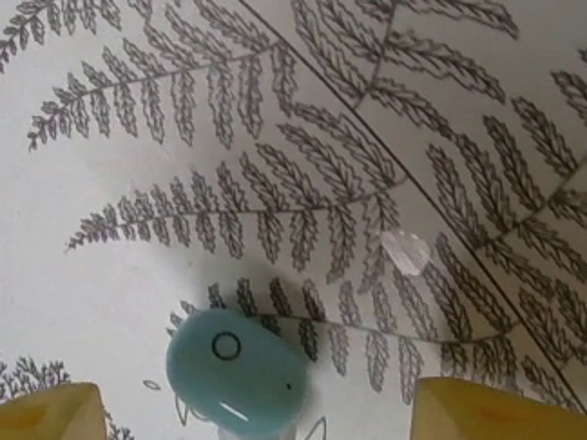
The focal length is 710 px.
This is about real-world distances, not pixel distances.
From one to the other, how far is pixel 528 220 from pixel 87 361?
7.8 centimetres

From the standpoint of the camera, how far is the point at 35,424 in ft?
0.26

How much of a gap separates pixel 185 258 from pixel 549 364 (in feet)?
0.18

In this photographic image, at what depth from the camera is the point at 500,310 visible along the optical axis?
0.325 ft

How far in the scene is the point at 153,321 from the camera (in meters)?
0.12

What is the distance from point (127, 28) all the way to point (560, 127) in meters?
0.06

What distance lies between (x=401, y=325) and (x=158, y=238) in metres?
0.04

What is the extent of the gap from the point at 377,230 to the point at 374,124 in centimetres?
1.5

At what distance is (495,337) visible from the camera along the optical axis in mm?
101

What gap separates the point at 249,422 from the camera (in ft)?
0.35

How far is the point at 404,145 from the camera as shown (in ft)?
0.30

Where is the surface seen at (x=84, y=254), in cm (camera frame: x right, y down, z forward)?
(-3.5, 0.6, 11.6)

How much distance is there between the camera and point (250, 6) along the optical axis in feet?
0.29

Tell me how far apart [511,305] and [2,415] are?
0.07 meters

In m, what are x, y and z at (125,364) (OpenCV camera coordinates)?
(-0.029, 0.025, 0.124)

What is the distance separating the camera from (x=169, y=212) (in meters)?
0.11

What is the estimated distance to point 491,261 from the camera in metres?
0.10

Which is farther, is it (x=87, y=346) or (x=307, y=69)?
(x=87, y=346)

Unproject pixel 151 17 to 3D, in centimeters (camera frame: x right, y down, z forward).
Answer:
(-2.0, -2.8, 9.4)

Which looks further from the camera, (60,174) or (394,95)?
(60,174)
